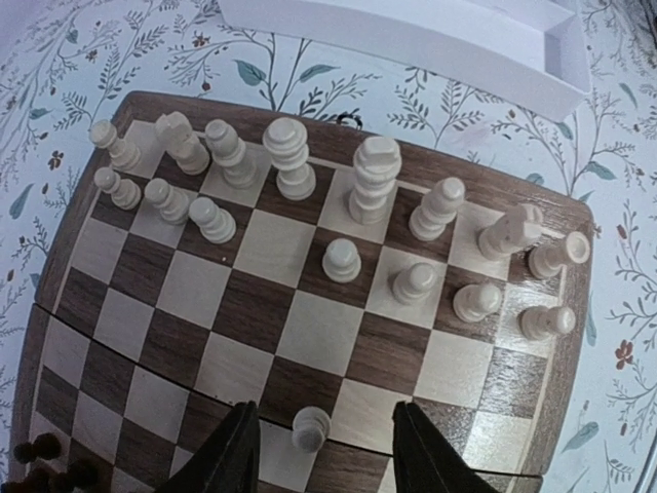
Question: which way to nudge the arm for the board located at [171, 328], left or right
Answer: left

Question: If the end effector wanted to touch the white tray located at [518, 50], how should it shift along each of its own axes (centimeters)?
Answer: right: 14.6 cm, up: 12.7 cm, forward: 19.1 cm

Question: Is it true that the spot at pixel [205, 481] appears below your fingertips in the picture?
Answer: yes

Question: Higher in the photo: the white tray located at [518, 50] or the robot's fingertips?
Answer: the white tray located at [518, 50]

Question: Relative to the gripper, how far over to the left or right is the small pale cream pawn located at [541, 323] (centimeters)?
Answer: right: 9.1 cm

